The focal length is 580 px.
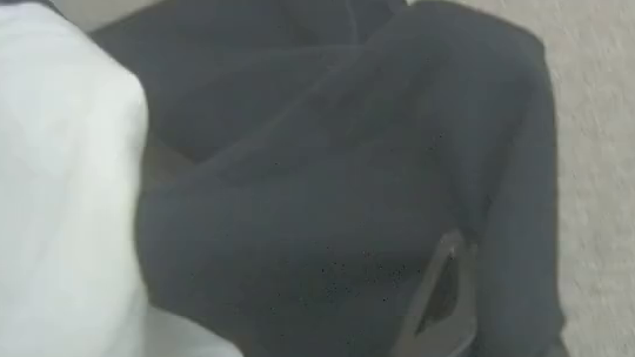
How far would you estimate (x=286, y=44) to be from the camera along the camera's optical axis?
217mm

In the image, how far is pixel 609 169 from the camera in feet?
0.608

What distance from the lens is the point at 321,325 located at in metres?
0.173

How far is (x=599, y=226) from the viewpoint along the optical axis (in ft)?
0.582

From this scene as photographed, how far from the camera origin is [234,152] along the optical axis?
0.189 m

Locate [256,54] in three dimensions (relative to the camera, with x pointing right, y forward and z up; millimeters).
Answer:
(-20, 211, 43)

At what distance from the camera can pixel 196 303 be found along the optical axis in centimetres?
17.8

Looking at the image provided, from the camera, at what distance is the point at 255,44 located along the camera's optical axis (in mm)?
221

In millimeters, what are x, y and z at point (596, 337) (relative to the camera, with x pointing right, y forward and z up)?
(84, 162, -49)

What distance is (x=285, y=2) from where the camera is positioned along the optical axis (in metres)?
0.222

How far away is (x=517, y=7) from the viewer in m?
0.221
